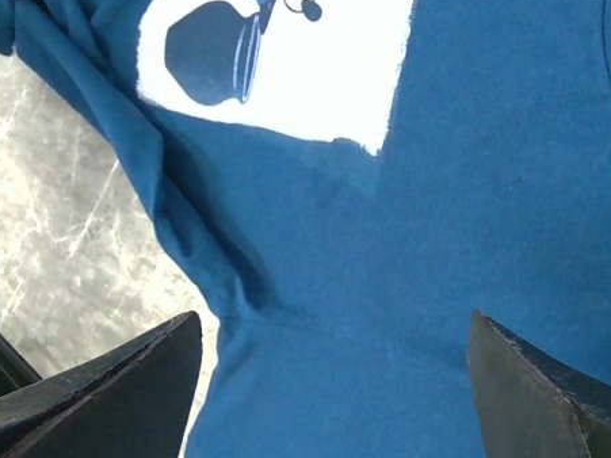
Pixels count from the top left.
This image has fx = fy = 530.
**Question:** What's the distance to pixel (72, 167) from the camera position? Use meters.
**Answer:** 0.411 meters

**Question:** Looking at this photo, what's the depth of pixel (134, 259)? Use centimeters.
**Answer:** 37.3 centimeters

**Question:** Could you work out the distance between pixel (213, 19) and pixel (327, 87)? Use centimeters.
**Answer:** 9.2 centimeters

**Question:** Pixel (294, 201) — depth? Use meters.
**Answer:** 0.286 meters

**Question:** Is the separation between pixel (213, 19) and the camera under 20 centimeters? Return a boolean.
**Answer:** false

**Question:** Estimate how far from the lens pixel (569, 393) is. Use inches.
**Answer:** 3.3 inches

